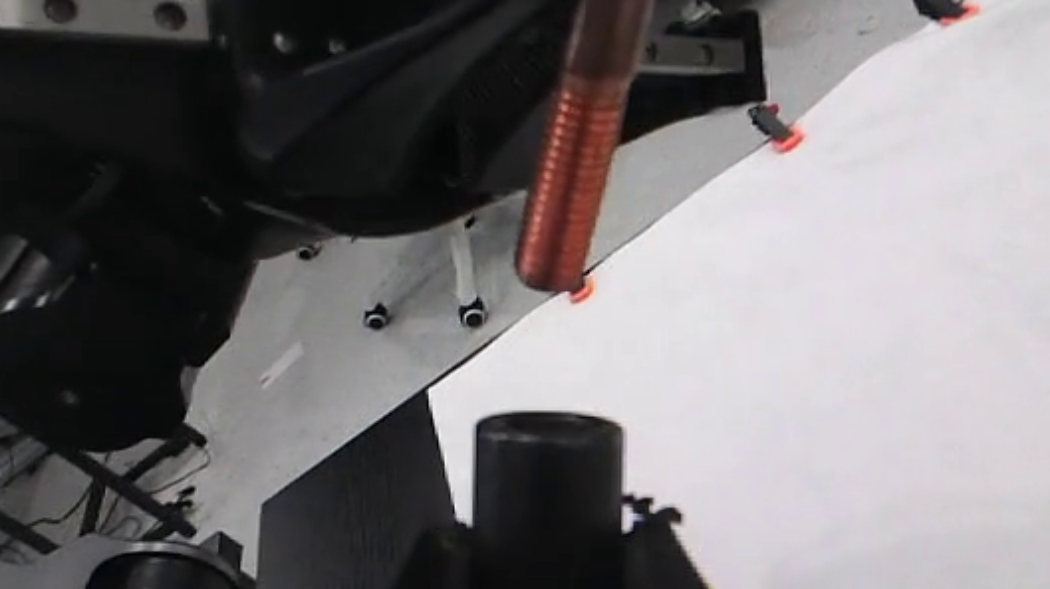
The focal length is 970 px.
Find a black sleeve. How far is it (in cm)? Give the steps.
Position in the image: (546, 476)
Edge pixels: (472, 573), (620, 578)
Apparent size = sqrt((620 - 472)**2 + (578 - 573)**2) = 148 px
Actual size ~ 1.6 cm
Distance = focal length * actual size / apparent size = 970 * 1.6 / 148 = 10.5 cm
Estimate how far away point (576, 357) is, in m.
0.608
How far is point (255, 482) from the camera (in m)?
2.213
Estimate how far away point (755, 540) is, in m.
0.443
